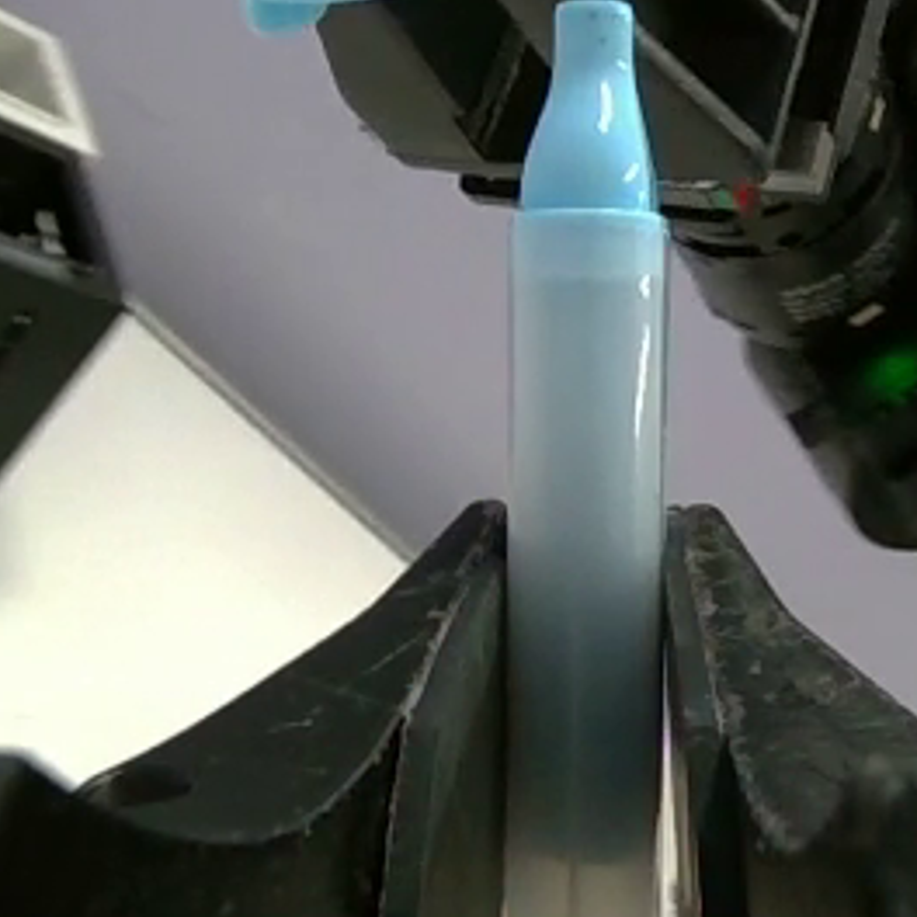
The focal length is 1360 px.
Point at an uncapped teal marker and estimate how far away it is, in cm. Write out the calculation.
Location: (578, 567)
Edge pixels: (508, 513), (661, 514)
Span in the image = sqrt((661 - 508)**2 + (514 - 513)**2) = 153 px
Actual span ~ 1.4 cm
Distance = focal length * actual span / span in the image = 1360 * 1.4 / 153 = 12.4 cm
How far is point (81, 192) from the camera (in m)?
0.54
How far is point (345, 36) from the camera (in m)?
0.19
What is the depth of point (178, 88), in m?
0.80
